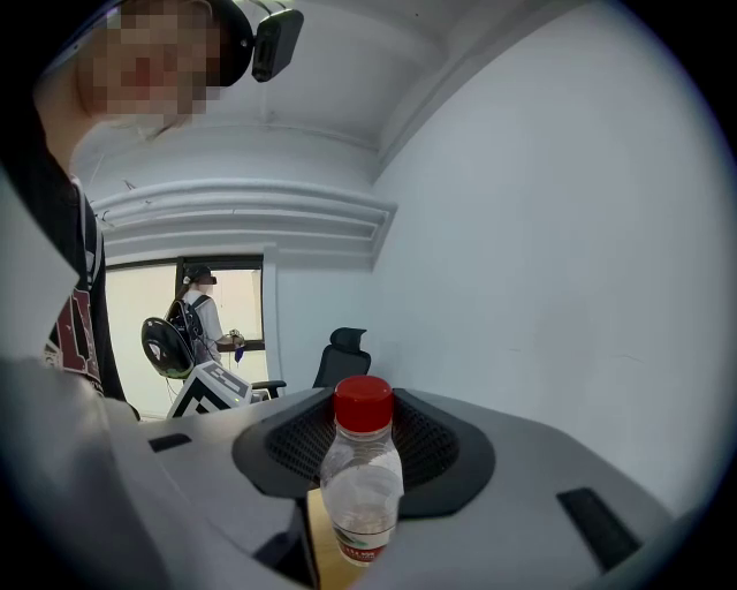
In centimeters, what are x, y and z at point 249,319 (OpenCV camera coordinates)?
(-108.8, 17.3, 144.2)

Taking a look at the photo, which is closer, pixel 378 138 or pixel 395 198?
pixel 395 198

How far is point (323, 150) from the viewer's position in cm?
142.0

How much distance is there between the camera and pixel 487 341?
2.226 ft

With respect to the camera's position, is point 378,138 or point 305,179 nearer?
point 305,179

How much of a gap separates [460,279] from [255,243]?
1497 millimetres

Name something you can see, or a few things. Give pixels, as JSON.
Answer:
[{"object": "clear bottle", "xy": [361, 491]}]

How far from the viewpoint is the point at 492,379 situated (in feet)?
2.11

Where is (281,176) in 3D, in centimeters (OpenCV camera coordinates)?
(-75.8, -111.7, 127.6)

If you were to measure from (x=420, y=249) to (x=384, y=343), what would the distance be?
874mm

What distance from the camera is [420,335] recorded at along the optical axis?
1093mm

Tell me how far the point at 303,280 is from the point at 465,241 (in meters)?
1.23

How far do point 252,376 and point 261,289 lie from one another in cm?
85.3

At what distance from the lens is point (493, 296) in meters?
0.66

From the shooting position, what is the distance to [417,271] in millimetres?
1101

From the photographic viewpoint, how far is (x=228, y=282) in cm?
134.7

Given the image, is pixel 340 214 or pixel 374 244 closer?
pixel 340 214

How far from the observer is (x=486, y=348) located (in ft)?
2.25
